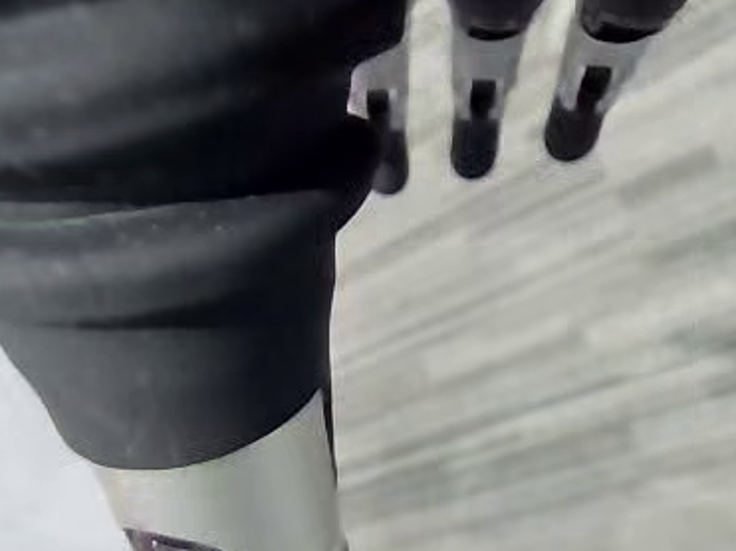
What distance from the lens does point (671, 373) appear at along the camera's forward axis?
0.56 metres

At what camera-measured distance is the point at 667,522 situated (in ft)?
1.86

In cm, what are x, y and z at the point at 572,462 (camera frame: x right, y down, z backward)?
(21.0, 19.2, -61.7)

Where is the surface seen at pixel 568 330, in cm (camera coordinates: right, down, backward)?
(20.8, 5.7, -61.6)

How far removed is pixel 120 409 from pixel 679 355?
58.6 centimetres

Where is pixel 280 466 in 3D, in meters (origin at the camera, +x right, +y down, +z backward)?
(-0.011, 0.025, -0.083)

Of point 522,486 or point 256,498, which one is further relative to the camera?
point 522,486

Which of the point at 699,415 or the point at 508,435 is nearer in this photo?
the point at 699,415

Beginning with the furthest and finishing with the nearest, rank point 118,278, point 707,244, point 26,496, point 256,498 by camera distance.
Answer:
point 26,496
point 707,244
point 256,498
point 118,278

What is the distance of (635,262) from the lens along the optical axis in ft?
1.90

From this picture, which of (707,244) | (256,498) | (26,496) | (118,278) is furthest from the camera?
(26,496)

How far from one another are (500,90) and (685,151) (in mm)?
482

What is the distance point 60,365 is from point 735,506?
62.4 centimetres

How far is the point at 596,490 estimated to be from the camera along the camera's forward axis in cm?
60.4

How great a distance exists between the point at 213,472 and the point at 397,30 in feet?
0.19

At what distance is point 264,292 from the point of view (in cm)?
6.8

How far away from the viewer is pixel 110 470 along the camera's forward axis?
0.08m

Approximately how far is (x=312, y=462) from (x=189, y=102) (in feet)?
0.18

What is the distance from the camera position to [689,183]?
54.9cm

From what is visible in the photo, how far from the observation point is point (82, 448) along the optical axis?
0.08 m

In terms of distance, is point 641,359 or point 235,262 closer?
point 235,262

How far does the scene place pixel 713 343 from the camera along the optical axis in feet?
1.77

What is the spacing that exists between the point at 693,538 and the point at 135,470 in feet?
2.04
